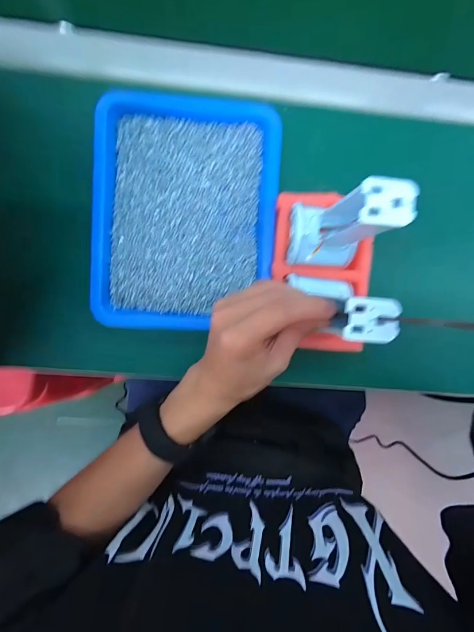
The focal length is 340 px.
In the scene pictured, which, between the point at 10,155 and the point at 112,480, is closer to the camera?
the point at 112,480

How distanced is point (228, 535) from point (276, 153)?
35.1 cm

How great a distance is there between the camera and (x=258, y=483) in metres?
0.35

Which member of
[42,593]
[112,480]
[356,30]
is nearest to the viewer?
[42,593]

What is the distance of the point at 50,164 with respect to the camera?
1.405 ft

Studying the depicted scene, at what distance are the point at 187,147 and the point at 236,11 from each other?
710 mm

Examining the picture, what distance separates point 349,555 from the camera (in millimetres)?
259

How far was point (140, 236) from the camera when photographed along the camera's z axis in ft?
1.10

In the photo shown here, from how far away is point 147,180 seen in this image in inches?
13.26

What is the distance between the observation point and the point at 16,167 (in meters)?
0.39

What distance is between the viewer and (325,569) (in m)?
0.25

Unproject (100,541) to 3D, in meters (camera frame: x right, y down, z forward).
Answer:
(-0.111, 0.182, 0.274)

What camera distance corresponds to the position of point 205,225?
0.35m

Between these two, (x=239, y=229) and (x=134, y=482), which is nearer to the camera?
(x=134, y=482)

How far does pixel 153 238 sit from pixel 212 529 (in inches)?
10.84

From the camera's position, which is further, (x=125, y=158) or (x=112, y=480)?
(x=125, y=158)

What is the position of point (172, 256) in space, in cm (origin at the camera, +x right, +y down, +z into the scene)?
(-6.5, -6.0, 34.2)

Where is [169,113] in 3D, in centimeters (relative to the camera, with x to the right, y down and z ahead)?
(-6.6, -19.7, 33.0)

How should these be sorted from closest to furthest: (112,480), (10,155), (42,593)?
(42,593), (112,480), (10,155)

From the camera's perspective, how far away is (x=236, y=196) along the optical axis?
1.137 ft

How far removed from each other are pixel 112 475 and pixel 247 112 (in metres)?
0.36

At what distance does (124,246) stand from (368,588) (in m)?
0.34

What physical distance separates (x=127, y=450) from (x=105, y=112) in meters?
0.32
